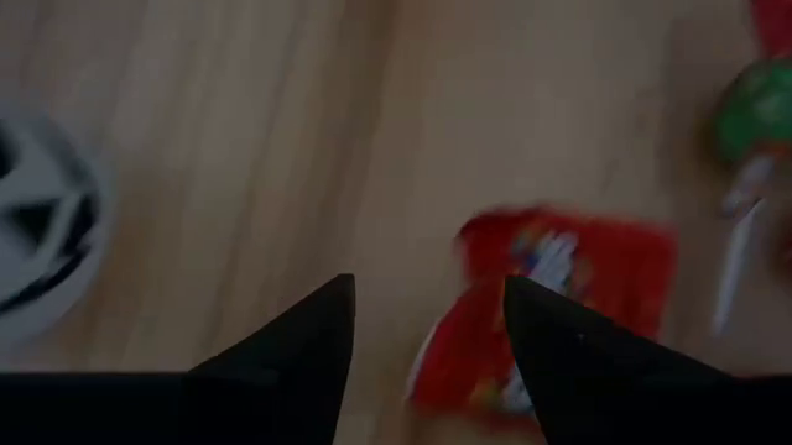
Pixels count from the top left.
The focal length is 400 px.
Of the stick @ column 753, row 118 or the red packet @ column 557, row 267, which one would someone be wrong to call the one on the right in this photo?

the red packet

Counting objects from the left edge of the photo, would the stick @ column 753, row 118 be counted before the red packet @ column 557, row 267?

no

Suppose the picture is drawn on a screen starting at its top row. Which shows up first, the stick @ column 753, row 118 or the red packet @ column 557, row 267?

the stick

